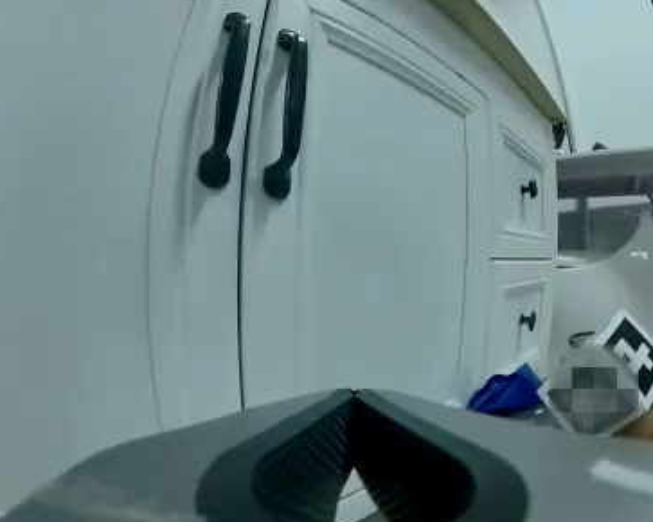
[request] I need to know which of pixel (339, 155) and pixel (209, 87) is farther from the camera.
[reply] It's pixel (339, 155).
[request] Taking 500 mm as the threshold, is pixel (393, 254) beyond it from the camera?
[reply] No
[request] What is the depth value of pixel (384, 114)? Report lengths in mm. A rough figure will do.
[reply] 211 mm, roughly.
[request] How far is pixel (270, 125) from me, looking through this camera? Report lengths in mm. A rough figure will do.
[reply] Depth: 160 mm.
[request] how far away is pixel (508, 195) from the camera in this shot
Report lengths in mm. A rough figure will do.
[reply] About 337 mm from the camera.
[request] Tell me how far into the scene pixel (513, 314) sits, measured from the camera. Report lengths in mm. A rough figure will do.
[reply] 359 mm from the camera.
